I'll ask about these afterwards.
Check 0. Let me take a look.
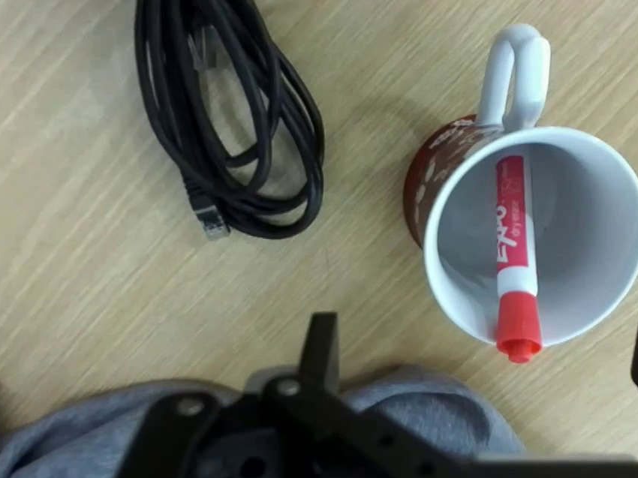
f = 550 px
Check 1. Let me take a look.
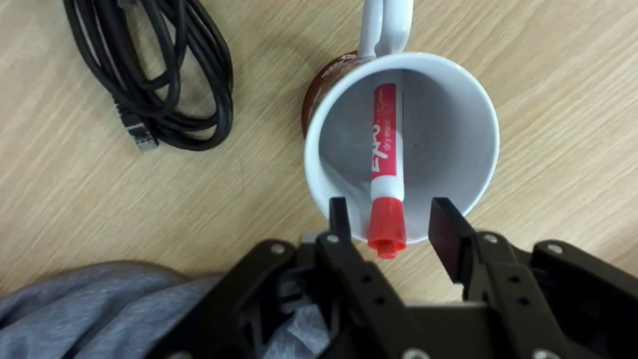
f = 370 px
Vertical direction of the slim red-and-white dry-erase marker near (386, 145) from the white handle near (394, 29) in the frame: down
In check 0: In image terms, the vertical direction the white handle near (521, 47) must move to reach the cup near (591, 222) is down.
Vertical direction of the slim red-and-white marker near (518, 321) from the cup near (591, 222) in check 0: down
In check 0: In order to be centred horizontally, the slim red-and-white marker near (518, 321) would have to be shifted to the left.
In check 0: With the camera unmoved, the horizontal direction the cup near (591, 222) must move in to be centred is left.
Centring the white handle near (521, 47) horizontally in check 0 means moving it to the left.
